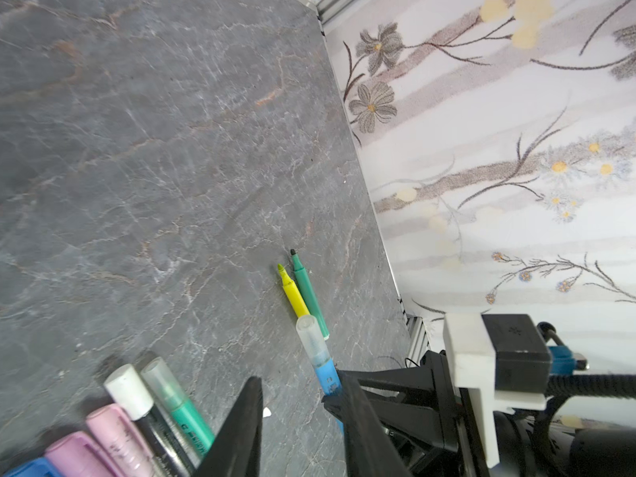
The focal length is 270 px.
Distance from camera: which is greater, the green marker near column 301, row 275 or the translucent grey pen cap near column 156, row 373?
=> The green marker is further.
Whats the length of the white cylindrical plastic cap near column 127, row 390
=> Approximately 3.5cm.
